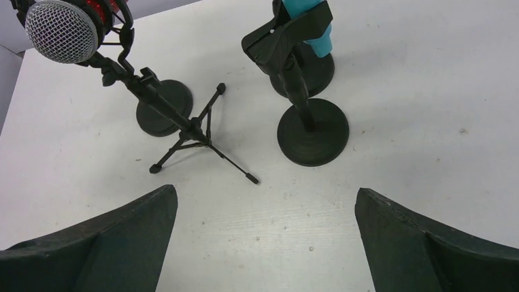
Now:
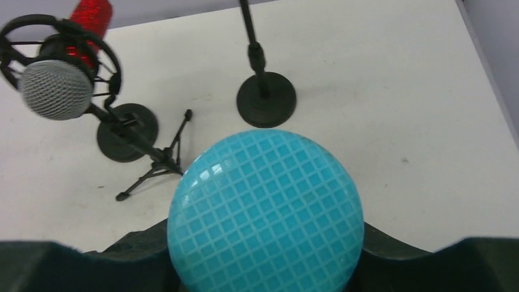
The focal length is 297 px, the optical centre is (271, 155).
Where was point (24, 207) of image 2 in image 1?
[74, 177]
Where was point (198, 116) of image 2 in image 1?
[231, 90]
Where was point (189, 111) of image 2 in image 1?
[222, 85]
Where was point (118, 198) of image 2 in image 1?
[151, 170]
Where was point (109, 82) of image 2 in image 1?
[120, 31]
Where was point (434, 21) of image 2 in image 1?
out of view
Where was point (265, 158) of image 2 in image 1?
moved
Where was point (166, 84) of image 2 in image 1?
[203, 61]
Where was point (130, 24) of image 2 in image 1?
[174, 7]
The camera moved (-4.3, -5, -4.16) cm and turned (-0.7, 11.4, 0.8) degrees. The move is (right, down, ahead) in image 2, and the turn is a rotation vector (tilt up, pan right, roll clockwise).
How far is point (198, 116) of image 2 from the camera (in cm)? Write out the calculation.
Same point in image 1: (231, 90)
Lens distortion: small
Corrected for the turn = (231, 90) rotated by (0.7, -11.4, -0.8) degrees = (167, 84)
Disparity in y = 84 − 116 = -32 px
Pixels from centre = 84 − 155 = -71 px
Depth = (focal length × move down − pixels from centre × move ahead) / disparity = (297 × (-5) − (-71) × (-4.16)) / (-32) = (-1485 − 295.36) / (-32) = -1780.36 / (-32) = 55.6 cm
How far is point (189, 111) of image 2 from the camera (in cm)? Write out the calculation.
Same point in image 1: (222, 85)
Lens distortion: small
Corrected for the turn = (222, 85) rotated by (0.7, -11.4, -0.8) degrees = (157, 78)
Disparity in y = 78 − 111 = -33 px
Pixels from centre = 78 − 155 = -77 px
Depth = (focal length × move down − pixels from centre × move ahead) / disparity = (297 × (-5) − (-77) × (-4.16)) / (-33) = (-1485 − 320.32) / (-33) = -1805.32 / (-33) = 54.7 cm
